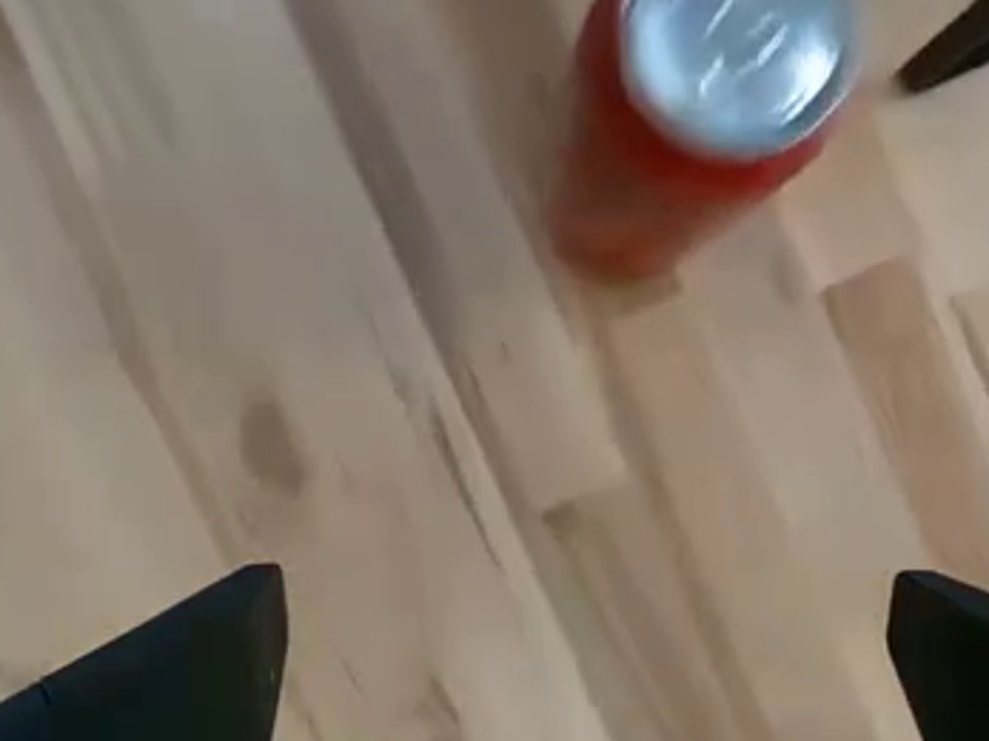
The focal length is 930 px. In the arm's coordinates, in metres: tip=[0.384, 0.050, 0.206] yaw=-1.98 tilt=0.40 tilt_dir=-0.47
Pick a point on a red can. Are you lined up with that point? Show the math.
Red can: at (713, 75)
Where the gripper would land: (543, 525)
Error right in the image: about 0.032 m
Error up in the image: about 0.103 m
Image right, in the arm's axes = (cos(yaw), sin(yaw)) = (cos(-1.98), sin(-1.98)) = (-0.398, -0.917)
Image up, in the arm's axes = (-sin(yaw), cos(yaw)) = (0.917, -0.398)
Move = error right * image right + error up * image up = 0.032 * (-0.398, -0.917) + 0.103 * (0.917, -0.398) = (0.082, -0.070) m
Goal = tip + move = (0.384, 0.050) + (0.082, -0.070) = (0.466, -0.020) m
Length of the move = sqrt(0.082^2 + (-0.070)^2) = 0.108 m
Lined up (within 0.02 m)? 0.108 >= 0.02, so no
